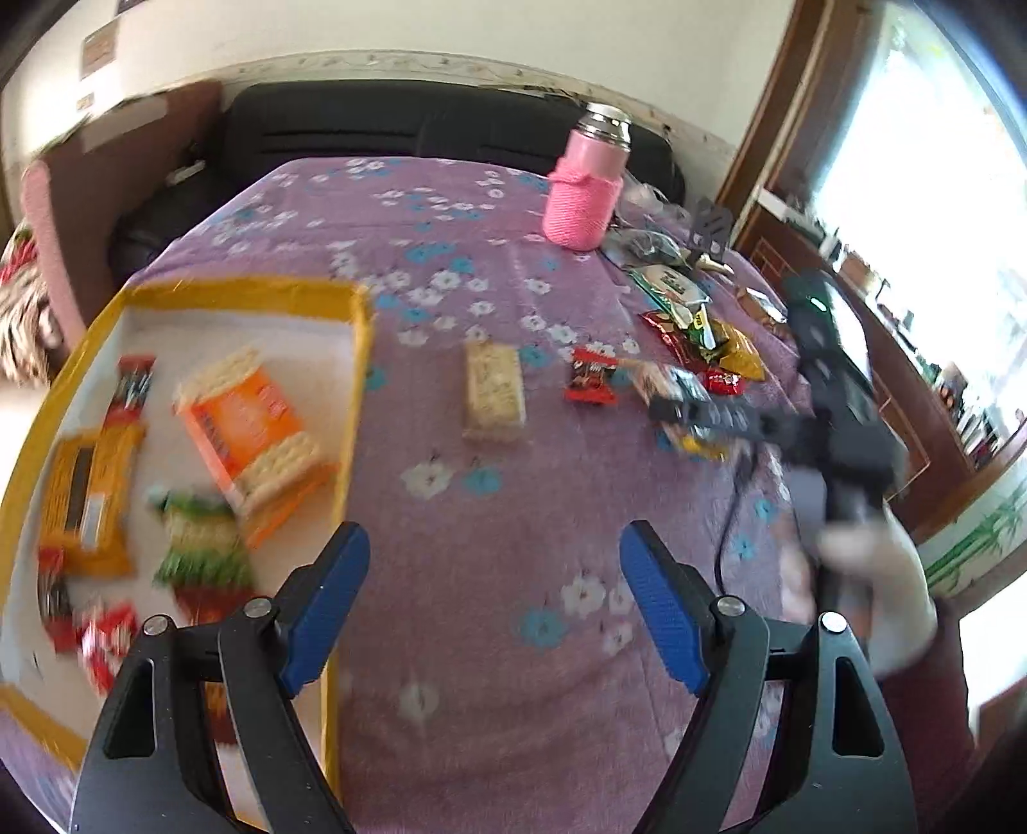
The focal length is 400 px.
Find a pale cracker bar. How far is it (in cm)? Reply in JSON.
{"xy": [493, 392], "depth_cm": 25.7}
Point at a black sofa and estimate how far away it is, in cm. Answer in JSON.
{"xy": [386, 129], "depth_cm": 108.7}
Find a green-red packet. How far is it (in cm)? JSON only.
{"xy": [203, 552], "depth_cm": 13.4}
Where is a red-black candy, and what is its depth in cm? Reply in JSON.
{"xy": [591, 379], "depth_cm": 28.2}
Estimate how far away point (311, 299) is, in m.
0.249
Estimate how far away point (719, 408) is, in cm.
18.4
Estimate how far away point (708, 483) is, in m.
0.261
